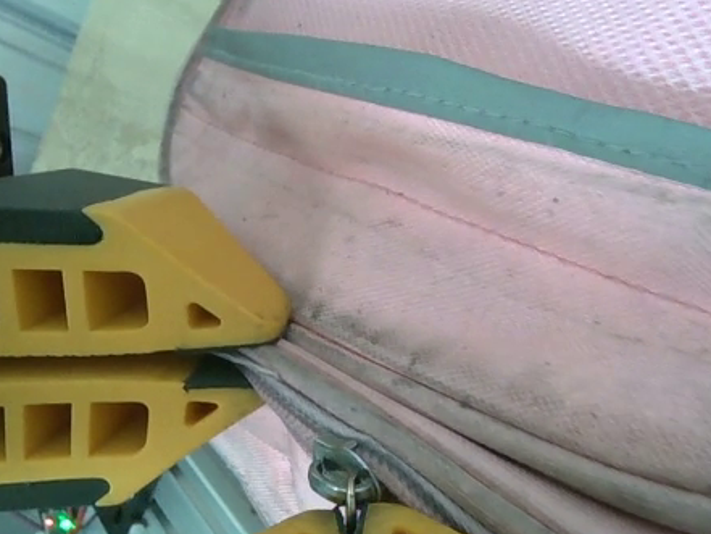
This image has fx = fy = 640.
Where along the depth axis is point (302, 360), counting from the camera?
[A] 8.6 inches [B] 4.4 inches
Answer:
B
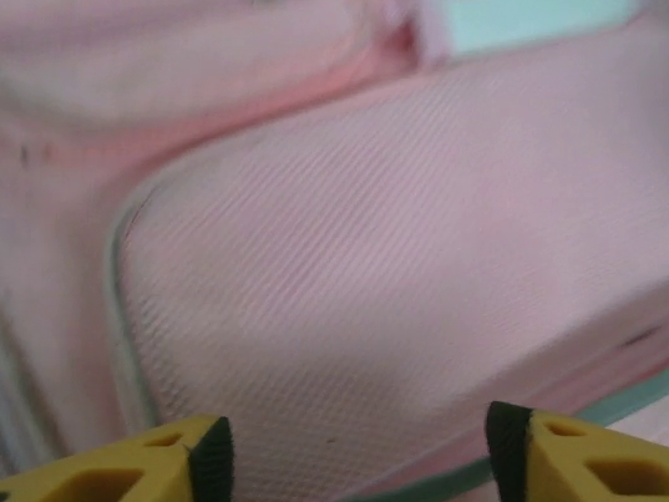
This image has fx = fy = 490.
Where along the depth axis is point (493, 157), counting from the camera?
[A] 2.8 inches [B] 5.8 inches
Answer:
B
